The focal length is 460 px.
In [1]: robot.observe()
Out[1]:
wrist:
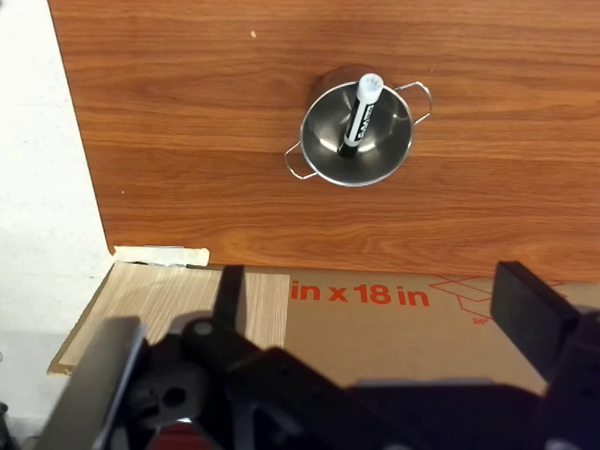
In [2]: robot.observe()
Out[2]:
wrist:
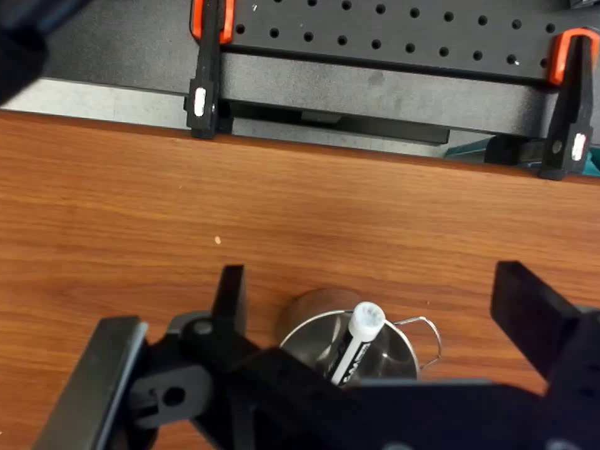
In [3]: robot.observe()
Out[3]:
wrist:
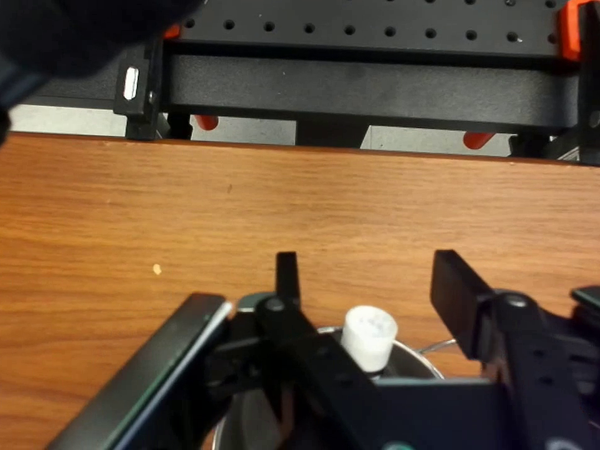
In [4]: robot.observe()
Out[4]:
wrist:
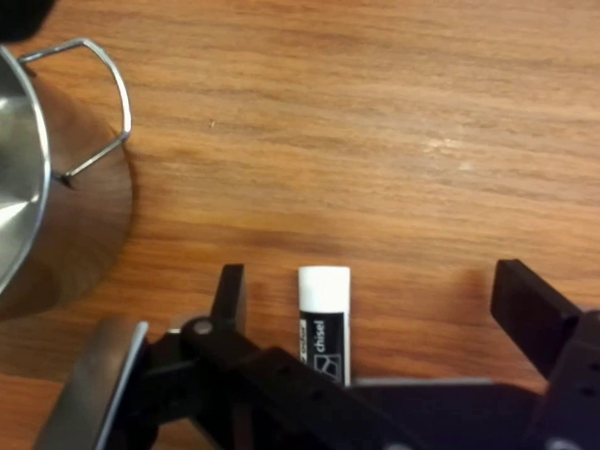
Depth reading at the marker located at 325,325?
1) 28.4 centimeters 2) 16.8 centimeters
2)
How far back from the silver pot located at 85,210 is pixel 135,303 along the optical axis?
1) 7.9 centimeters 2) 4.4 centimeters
2)
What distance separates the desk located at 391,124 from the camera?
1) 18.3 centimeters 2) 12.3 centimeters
1)
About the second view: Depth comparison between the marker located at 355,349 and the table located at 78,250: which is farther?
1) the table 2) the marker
1)
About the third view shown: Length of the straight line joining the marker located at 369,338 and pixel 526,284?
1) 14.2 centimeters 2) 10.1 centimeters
1)
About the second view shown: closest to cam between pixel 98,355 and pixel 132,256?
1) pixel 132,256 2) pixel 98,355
2)
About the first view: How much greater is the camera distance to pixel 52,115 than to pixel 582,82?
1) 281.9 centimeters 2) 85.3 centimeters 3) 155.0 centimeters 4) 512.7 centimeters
2)
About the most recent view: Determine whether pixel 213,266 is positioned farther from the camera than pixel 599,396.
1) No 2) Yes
2)
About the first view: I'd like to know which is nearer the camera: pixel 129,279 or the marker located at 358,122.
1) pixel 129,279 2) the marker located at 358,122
2)
